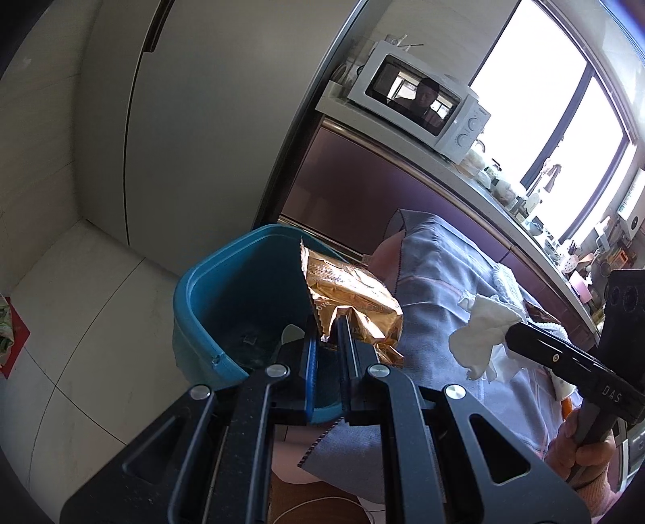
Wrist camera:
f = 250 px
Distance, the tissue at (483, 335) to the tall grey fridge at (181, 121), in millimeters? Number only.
708

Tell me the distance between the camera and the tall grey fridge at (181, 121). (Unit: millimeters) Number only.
479

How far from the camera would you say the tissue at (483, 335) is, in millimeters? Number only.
147

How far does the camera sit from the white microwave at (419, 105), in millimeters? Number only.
636

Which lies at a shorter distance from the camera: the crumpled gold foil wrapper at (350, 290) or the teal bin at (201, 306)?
crumpled gold foil wrapper

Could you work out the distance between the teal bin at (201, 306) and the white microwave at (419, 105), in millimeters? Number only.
797

